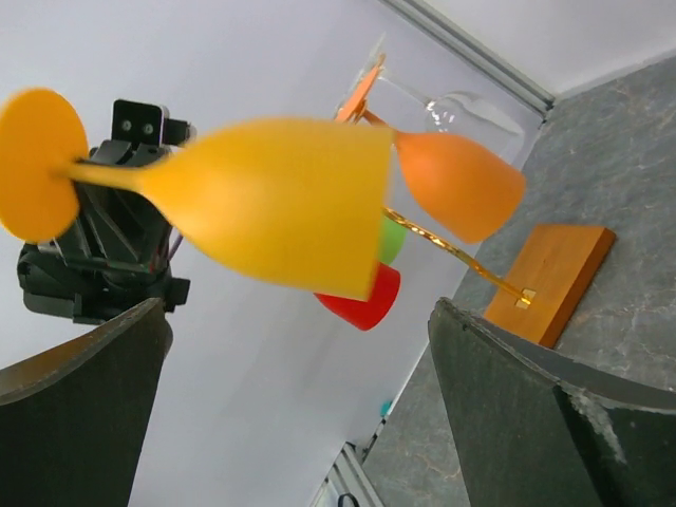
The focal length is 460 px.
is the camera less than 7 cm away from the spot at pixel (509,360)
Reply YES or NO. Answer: NO.
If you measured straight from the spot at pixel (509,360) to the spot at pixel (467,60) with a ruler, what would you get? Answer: 86.2 cm.
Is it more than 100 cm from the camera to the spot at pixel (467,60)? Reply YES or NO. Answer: NO.
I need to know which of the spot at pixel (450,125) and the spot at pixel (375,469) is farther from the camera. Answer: The spot at pixel (375,469).
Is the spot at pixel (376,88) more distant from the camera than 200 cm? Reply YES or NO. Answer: NO.
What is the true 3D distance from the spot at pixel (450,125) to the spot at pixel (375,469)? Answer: 52.4 cm.
